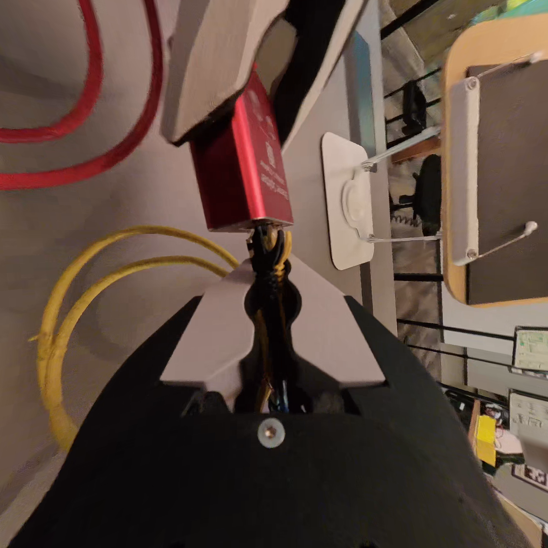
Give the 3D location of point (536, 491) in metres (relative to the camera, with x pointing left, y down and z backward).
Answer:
(-2.600, 2.157, -2.275)

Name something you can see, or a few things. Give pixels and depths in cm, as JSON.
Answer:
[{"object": "white stand", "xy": [347, 201], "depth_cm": 40.4}, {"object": "switch", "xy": [246, 166], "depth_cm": 7.7}]

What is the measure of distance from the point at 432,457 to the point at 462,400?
3.00 m

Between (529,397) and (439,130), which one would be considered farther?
(529,397)

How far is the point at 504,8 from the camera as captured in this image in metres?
2.82

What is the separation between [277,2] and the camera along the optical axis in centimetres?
6.4

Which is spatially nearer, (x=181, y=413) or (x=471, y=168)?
(x=181, y=413)

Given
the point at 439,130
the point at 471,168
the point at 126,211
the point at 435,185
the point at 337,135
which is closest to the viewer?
the point at 126,211

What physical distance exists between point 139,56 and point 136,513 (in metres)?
0.28

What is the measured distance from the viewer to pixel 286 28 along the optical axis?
11.1 cm

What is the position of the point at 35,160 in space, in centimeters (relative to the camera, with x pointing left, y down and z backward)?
(15.0, -7.2, -14.5)

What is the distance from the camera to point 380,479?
1.70 inches

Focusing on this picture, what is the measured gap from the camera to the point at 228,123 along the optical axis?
0.08 metres

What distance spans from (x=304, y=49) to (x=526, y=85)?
1.123ft

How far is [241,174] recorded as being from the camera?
77 mm

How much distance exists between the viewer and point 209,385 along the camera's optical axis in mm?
63

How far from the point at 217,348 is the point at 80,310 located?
0.11 m

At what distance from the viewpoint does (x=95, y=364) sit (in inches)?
6.55
